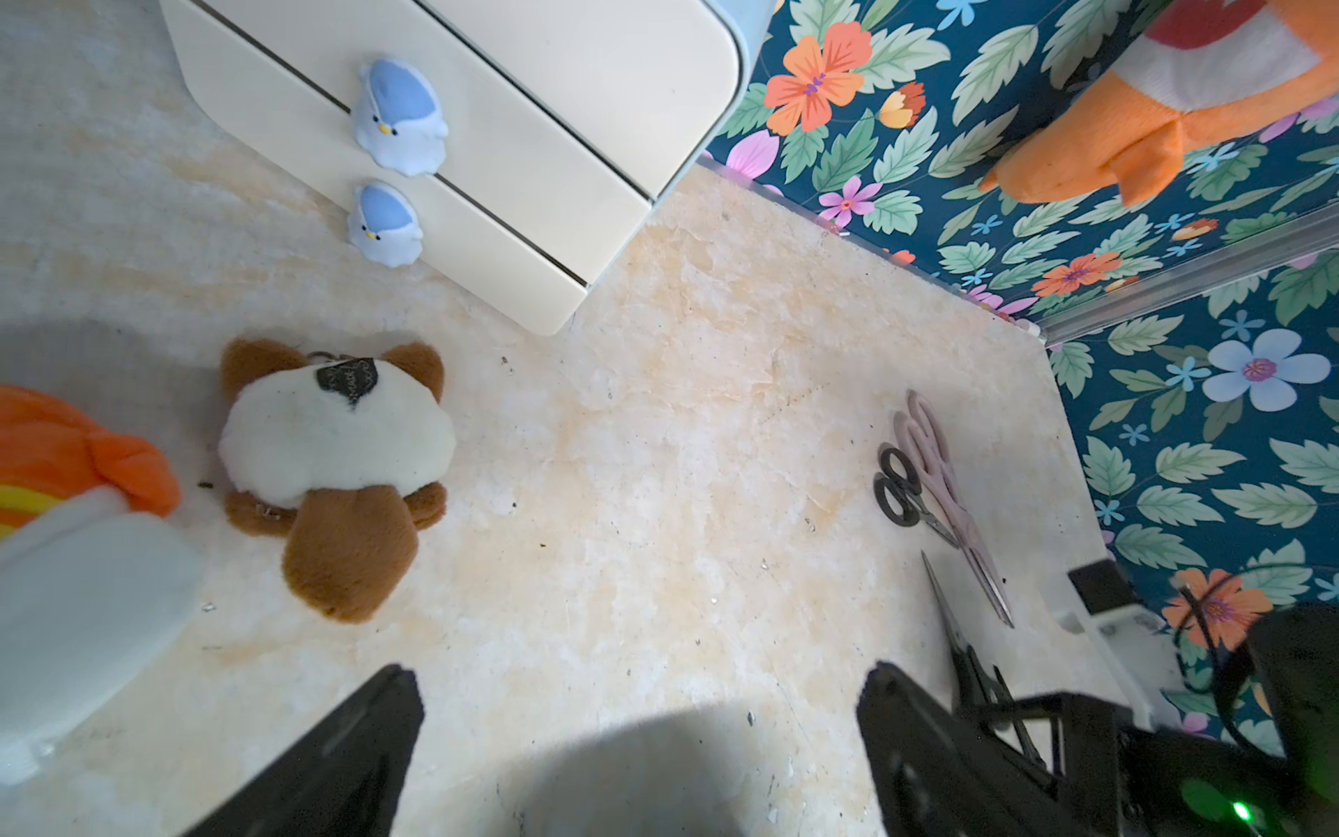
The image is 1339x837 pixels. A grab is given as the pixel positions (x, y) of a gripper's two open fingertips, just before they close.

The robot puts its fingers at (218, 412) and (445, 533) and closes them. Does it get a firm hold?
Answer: Yes

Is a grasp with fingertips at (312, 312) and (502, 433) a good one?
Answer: No

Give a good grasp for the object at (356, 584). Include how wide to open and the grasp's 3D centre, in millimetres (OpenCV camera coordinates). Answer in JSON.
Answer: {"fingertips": [[198, 492], [467, 455]], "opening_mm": 90, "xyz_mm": [-119, 19, 187]}

